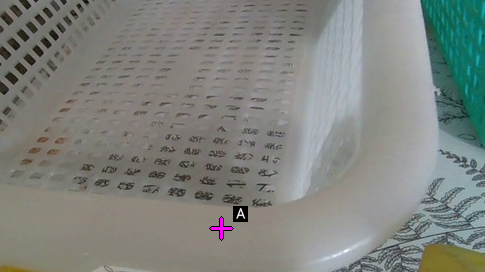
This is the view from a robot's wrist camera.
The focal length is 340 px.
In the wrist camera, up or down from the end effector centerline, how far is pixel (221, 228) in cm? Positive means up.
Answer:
3.1
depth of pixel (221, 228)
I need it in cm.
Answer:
6.2
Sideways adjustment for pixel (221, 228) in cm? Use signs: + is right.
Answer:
-0.5
